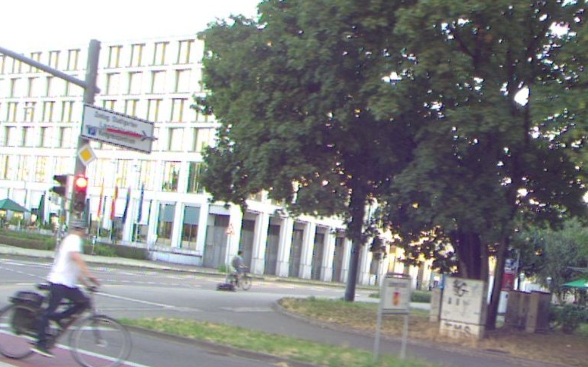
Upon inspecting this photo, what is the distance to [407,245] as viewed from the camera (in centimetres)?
2464

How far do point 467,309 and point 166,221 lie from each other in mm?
64552

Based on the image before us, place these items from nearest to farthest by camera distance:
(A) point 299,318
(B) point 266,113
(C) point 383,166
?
(B) point 266,113, (C) point 383,166, (A) point 299,318

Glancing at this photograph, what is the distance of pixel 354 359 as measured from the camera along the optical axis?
13.7 m

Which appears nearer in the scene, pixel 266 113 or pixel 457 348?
pixel 457 348

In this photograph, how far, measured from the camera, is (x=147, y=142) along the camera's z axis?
797 inches

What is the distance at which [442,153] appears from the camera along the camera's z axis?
1587 cm

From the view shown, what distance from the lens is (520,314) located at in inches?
957

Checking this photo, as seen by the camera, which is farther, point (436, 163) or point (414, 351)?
point (414, 351)

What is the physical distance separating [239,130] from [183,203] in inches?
2403

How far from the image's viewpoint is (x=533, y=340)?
1874cm

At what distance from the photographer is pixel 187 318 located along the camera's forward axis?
19.6 metres

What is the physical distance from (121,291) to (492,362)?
48.6 feet

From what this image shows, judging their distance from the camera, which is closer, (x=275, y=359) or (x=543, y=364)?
(x=275, y=359)

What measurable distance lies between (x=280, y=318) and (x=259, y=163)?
5193 millimetres

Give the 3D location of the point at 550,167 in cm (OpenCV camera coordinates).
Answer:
(662, -45, 1886)

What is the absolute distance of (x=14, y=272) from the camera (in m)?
30.0

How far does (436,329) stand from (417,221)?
9.85 ft

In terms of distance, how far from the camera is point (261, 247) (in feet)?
252

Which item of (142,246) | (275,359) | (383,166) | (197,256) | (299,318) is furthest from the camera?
(142,246)

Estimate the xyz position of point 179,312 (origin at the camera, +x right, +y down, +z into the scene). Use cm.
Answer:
(-317, 346, 2129)

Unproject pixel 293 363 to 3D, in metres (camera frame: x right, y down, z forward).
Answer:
(-0.01, 3.05, 13.08)

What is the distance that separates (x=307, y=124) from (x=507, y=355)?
6928 millimetres
